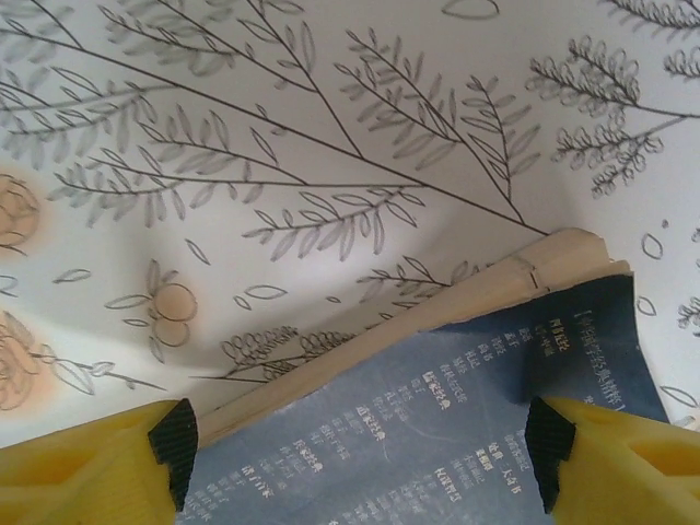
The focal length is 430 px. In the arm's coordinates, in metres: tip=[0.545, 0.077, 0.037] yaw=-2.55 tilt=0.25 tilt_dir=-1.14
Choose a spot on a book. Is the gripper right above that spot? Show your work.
Book: pixel (438, 416)
Going straight down, the gripper lands at: (361, 409)
Offset right in the picture ~ 0.018 m
Offset up in the picture ~ -0.002 m
Picture right, in the arm's axes = (cos(yaw), sin(yaw)) = (cos(-2.55), sin(-2.55)) = (-0.830, -0.558)
Picture up, in the arm's axes = (-sin(yaw), cos(yaw)) = (0.558, -0.830)
Move = offset right * picture right + offset up * picture up = 0.018 * (-0.830, -0.558) + (-0.002) * (0.558, -0.830) = (-0.016, -0.008) m
New position = tip + move = (0.545, 0.077) + (-0.016, -0.008) = (0.529, 0.069) m
Length of the move = sqrt((-0.016)**2 + (-0.008)**2) = 0.018 m
Lined up (within 0.02 m)? 0.018 < 0.02, so yes
